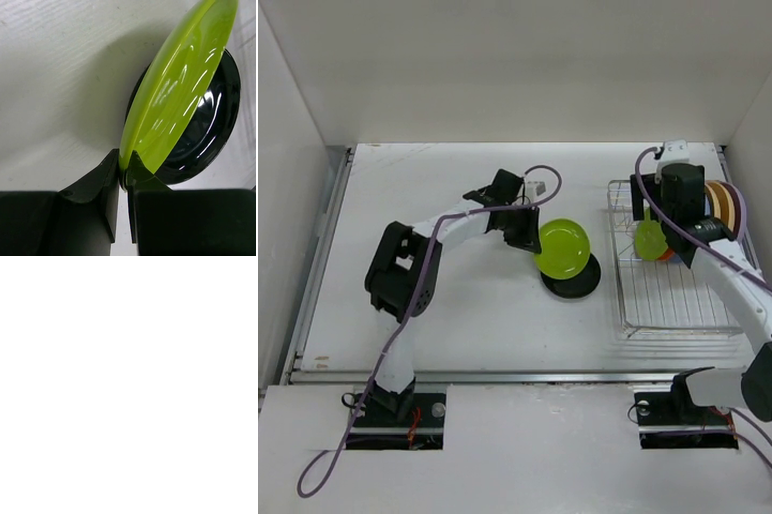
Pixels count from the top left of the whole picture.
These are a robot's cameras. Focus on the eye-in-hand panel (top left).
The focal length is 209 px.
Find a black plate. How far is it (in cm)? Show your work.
Pixel: (209, 134)
Endpoints: (176, 183), (238, 73)
Apparent size = √((238 - 176)² + (183 - 73)²) = 126 px
Real size ≈ 13.6 cm
Depth = focal length · real size / apparent size = 209 · 13.6 / 126 = 22.6 cm
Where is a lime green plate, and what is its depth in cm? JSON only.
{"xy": [177, 90], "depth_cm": 18.4}
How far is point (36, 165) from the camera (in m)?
0.16
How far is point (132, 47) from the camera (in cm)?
17.0
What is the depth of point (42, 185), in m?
0.17
